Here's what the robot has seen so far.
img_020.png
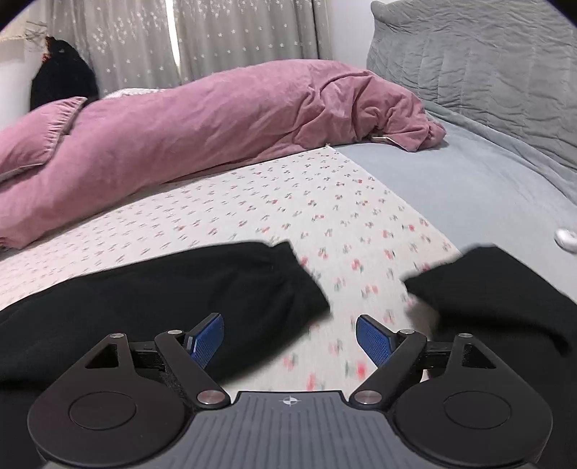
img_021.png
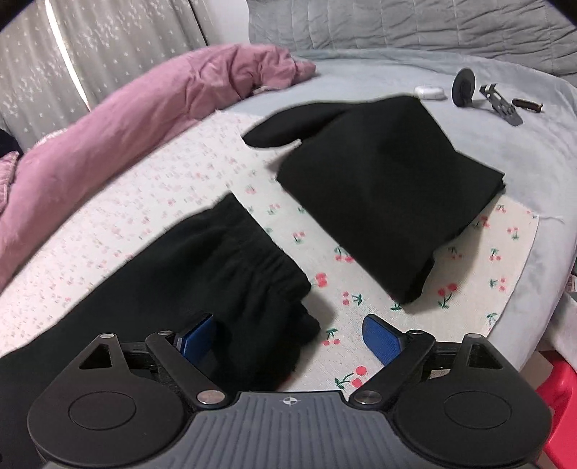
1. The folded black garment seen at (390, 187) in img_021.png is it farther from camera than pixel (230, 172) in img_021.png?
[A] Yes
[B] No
B
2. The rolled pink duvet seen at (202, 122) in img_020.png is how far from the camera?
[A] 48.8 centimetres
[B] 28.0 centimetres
A
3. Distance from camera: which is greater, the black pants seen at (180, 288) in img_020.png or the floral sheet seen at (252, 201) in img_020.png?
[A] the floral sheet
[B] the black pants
A
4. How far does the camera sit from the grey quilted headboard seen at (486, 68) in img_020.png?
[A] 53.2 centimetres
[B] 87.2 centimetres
A
